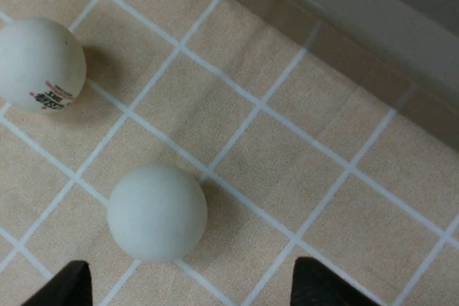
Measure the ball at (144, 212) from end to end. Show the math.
True size ≈ 3.9 cm
Edges: (107, 212), (207, 212)
Size in pixels = 207 - 107 = 100 px
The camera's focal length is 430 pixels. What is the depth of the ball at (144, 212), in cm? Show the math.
Distance from the camera = focal length * true size / size in pixels = 430 * 3.9 / 100 = 16.8 cm
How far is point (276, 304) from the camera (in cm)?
18.6
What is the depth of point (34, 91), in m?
0.175
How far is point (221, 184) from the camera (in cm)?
19.5
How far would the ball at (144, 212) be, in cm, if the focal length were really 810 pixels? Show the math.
Distance from the camera = focal length * true size / size in pixels = 810 * 3.9 / 100 = 31.6 cm
